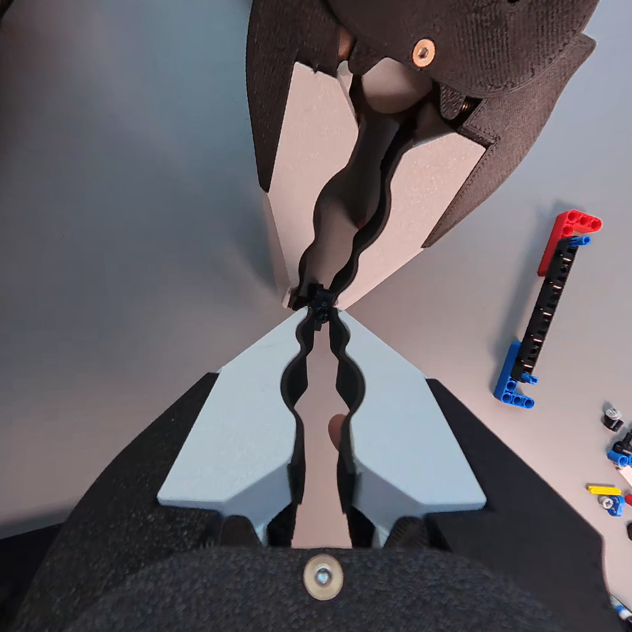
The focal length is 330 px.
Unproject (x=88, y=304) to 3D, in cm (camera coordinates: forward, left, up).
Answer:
(18.3, 12.1, 0.5)

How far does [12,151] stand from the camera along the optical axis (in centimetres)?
17.4

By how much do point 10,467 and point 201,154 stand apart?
202 millimetres

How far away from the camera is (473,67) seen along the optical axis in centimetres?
9.8

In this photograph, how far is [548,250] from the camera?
0.655 ft

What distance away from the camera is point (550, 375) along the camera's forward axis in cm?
21.0

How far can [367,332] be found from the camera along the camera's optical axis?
11.5 cm

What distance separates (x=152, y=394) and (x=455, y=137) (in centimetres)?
18.9

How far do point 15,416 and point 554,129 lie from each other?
341 mm

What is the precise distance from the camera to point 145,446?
0.07 metres

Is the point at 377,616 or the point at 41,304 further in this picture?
the point at 41,304

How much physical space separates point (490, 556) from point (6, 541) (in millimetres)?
260

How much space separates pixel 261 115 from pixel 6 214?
15.1 centimetres

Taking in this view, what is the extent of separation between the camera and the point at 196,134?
7.13 inches

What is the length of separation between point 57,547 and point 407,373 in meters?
0.08

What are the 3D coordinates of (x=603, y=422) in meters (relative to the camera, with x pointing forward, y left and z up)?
(0.216, -0.196, -0.074)

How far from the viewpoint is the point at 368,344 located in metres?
0.11

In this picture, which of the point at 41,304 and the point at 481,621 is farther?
the point at 41,304

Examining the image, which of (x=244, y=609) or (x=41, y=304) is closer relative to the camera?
(x=244, y=609)

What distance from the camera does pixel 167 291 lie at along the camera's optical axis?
0.19 m

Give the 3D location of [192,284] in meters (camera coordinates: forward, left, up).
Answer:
(0.187, 0.067, 0.016)
